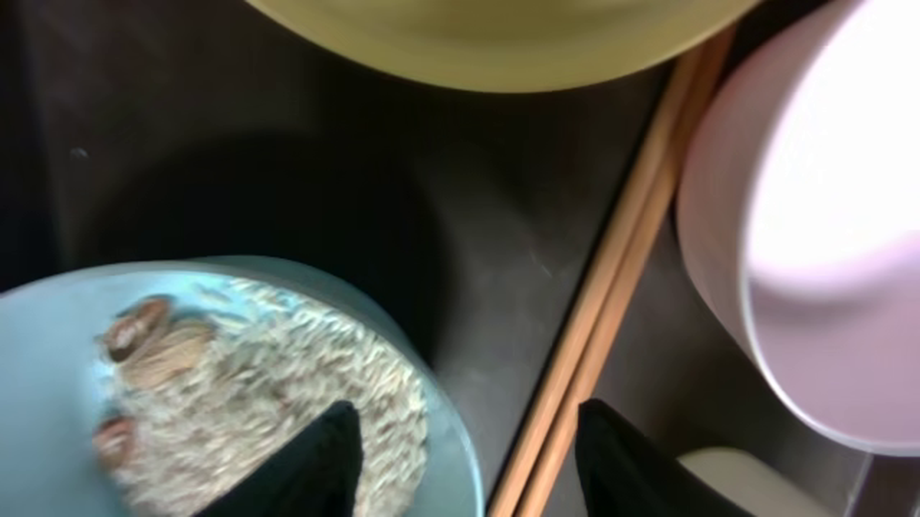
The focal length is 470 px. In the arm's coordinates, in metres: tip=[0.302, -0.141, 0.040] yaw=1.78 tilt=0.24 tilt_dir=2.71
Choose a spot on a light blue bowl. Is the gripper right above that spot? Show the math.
Light blue bowl: at (58, 375)
Spot straight below the gripper: (438, 331)
Error right in the picture ≈ -0.089 m
Error up in the picture ≈ 0.004 m
Picture right, in the arm's axes = (cos(yaw), sin(yaw)) = (cos(1.78), sin(1.78)) = (-0.208, 0.978)
Picture up, in the arm's axes = (-sin(yaw), cos(yaw)) = (-0.978, -0.208)
Move = error right · picture right + error up · picture up = -0.089 · (-0.208, 0.978) + 0.004 · (-0.978, -0.208) = (0.015, -0.088) m
Goal = tip + move = (0.302, -0.141) + (0.015, -0.088) = (0.317, -0.229) m
Length of the move = √(0.015² + (-0.088)²) = 0.089 m
Lined up (within 0.02 m)? 0.089 ≥ 0.02, so no
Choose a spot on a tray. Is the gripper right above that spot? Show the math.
Tray: at (289, 160)
Spot straight below the gripper: (438, 331)
Error right in the picture ≈ -0.038 m
Error up in the picture ≈ 0.051 m
Picture right, in the arm's axes = (cos(yaw), sin(yaw)) = (cos(1.78), sin(1.78)) = (-0.208, 0.978)
Picture up, in the arm's axes = (-sin(yaw), cos(yaw)) = (-0.978, -0.208)
Move = error right · picture right + error up · picture up = -0.038 · (-0.208, 0.978) + 0.051 · (-0.978, -0.208) = (-0.042, -0.048) m
Goal = tip + move = (0.302, -0.141) + (-0.042, -0.048) = (0.260, -0.189) m
Length of the move = √((-0.042)² + (-0.048)²) = 0.064 m
Lined up (within 0.02 m)? 0.064 ≥ 0.02, so no
